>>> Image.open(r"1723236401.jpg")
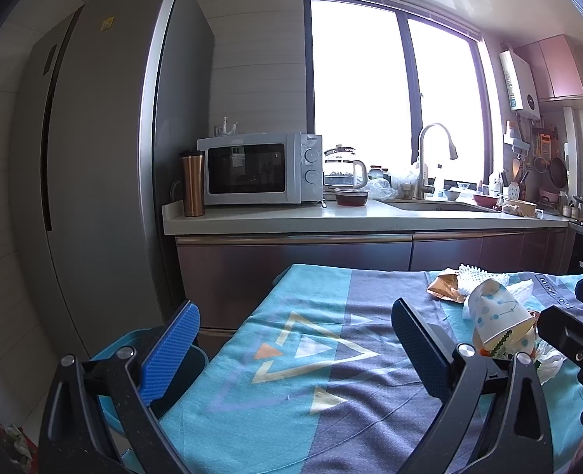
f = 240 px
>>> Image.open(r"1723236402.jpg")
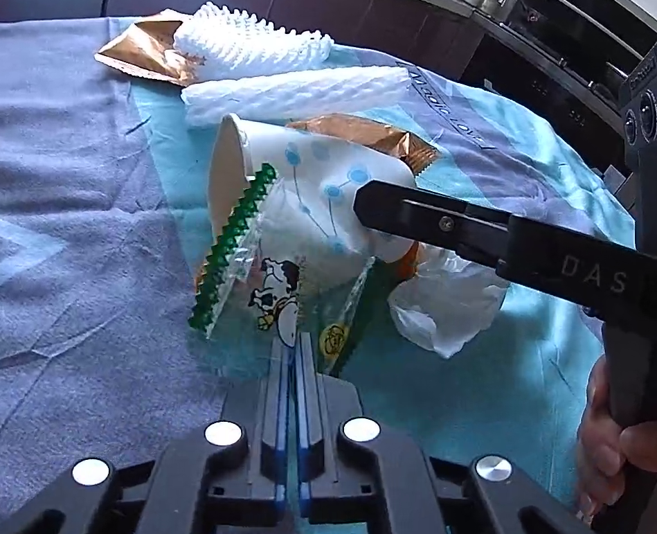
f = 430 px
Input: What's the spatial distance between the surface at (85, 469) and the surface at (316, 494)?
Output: 0.044m
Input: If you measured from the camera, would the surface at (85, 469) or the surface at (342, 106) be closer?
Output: The surface at (85, 469)
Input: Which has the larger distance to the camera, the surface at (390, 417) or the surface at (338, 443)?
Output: The surface at (390, 417)
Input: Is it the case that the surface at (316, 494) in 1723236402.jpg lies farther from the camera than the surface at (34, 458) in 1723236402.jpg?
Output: No
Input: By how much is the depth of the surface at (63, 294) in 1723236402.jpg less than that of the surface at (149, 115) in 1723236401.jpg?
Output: 0.390m
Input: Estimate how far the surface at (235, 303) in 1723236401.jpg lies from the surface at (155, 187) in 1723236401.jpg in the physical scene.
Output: 0.434m
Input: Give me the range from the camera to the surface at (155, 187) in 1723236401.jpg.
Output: 0.611m
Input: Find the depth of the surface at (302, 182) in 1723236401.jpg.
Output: 0.843m
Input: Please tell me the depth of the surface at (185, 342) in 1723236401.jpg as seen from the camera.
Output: 0.093m
